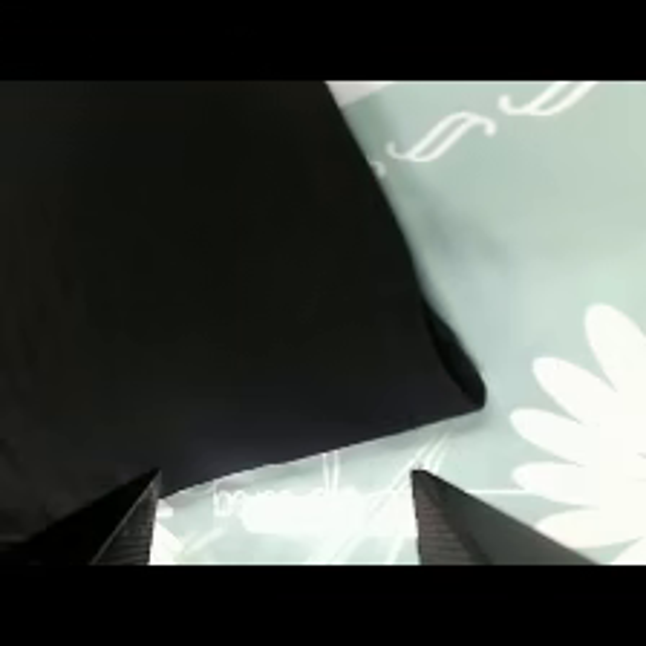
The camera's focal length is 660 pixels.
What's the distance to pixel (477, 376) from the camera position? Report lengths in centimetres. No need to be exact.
It's about 22 cm away.
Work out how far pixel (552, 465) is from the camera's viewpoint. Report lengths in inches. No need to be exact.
9 in from the camera.
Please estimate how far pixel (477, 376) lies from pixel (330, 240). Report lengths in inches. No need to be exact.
Straight line: 3 in.
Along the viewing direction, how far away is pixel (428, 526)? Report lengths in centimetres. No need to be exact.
It's 18 cm away.
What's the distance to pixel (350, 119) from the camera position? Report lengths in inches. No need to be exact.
8 in from the camera.
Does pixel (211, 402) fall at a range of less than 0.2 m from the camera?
no
